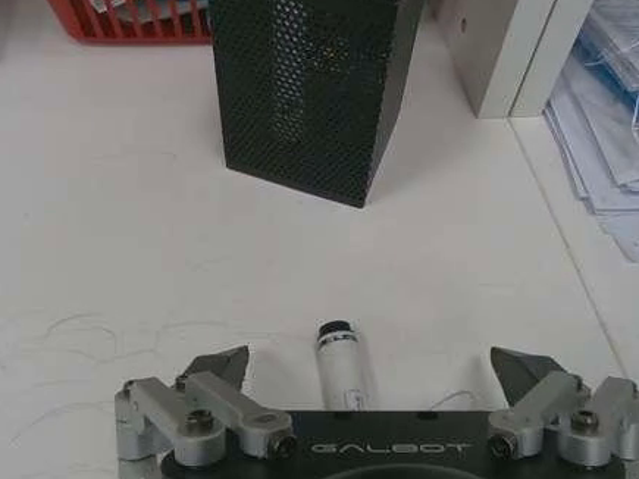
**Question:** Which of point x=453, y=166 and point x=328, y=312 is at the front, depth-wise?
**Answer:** point x=328, y=312

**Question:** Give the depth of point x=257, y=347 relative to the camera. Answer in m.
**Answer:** 0.232 m

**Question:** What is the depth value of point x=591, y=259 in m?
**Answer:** 0.265 m

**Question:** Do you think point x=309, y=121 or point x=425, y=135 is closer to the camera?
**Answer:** point x=309, y=121

